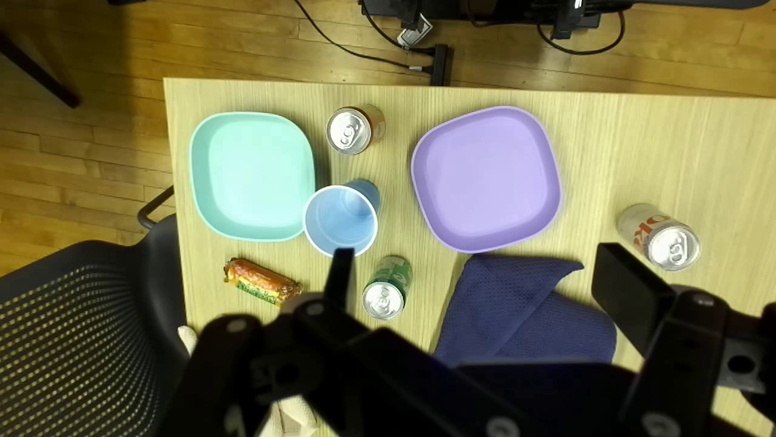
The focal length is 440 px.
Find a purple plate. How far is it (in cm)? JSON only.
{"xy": [486, 181], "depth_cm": 60.9}
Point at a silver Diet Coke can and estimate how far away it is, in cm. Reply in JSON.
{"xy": [664, 238], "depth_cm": 50.6}
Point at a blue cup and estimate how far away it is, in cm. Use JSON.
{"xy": [341, 208], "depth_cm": 60.7}
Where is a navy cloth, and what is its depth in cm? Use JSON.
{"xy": [513, 320], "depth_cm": 61.4}
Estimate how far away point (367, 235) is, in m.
0.554
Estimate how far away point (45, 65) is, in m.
1.465
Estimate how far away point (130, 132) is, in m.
1.472
